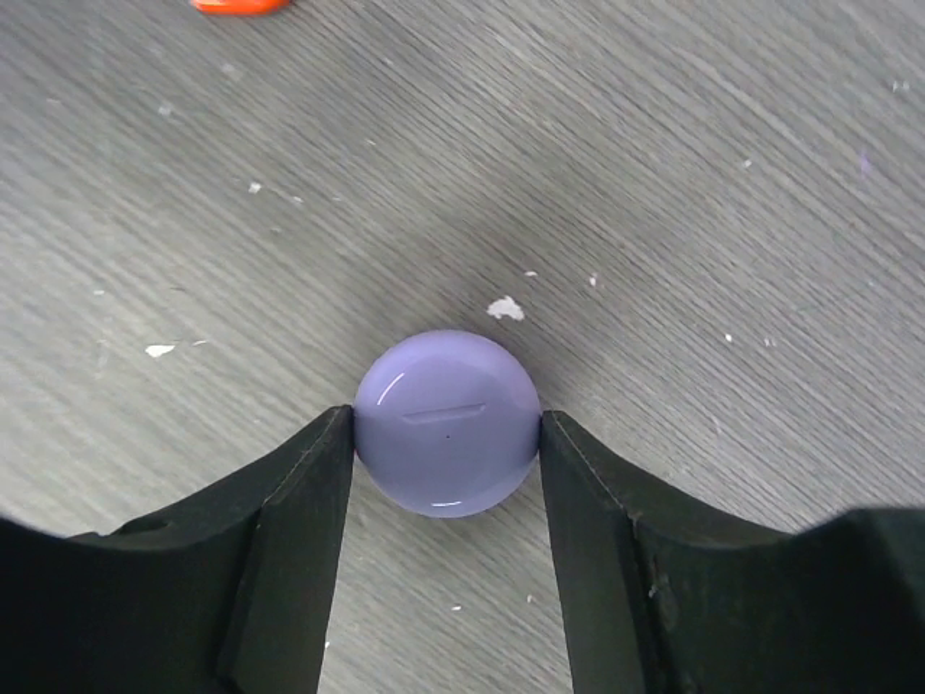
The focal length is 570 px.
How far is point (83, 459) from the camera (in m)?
0.18
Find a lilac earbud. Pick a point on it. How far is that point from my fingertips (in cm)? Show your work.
Where the fingertips would meet: at (446, 421), depth ≈ 14.9 cm
Lilac earbud: at (448, 405), depth ≈ 13.7 cm
Forward = object depth - fingertip depth = 13.7 - 14.9 = -1.2 cm
Right of the fingertips ≈ 0.1 cm
Down from the fingertips ≈ -0.5 cm
Straight-line distance = √(forward² + right² + down²) = √((-1.2)² + 0.1² + (-0.5)²) = 1.3 cm
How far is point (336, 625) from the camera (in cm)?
18.2
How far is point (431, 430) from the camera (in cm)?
13.8
